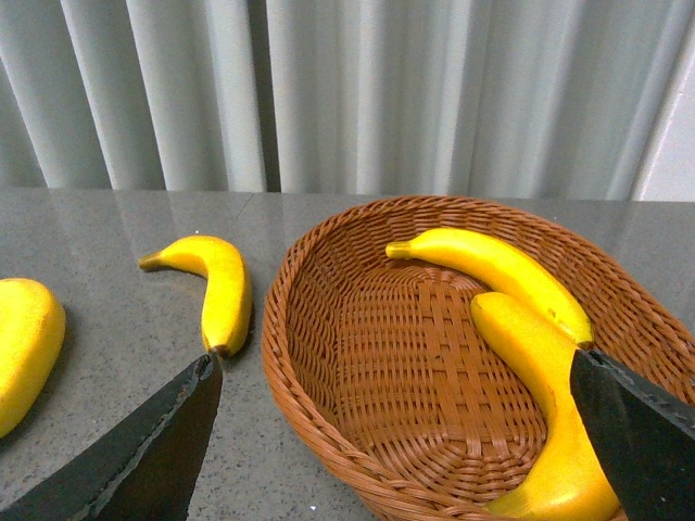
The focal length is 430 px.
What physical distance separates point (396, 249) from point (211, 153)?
39.3 centimetres

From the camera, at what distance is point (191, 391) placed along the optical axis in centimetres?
8.4

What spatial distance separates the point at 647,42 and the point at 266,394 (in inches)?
24.10

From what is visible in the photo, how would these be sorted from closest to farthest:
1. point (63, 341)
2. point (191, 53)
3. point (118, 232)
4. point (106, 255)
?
point (63, 341) → point (106, 255) → point (118, 232) → point (191, 53)

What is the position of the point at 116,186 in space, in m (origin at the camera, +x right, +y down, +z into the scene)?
(-0.350, -0.120, 0.647)

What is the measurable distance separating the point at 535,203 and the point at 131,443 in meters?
0.63

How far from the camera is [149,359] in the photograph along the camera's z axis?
326 millimetres

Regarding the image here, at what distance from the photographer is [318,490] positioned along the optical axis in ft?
0.78

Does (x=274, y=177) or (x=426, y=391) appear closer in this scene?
(x=426, y=391)

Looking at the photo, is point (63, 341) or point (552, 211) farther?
point (552, 211)

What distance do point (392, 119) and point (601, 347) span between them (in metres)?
0.42

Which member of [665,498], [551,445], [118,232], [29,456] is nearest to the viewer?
[665,498]

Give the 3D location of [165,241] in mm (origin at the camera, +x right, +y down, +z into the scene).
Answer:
(-211, -28, 496)

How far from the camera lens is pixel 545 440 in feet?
0.81

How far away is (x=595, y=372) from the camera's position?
0.297 feet

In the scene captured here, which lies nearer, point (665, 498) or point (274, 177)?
point (665, 498)

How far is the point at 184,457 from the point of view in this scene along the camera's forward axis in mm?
81

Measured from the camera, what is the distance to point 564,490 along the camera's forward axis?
188 millimetres

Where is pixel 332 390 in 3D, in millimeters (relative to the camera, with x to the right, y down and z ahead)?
(-11, 82, 284)

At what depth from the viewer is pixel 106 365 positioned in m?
0.32

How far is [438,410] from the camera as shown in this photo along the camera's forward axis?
27.6 centimetres

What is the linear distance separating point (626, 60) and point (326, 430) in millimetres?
610

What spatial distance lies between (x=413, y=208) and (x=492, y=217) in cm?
7.6
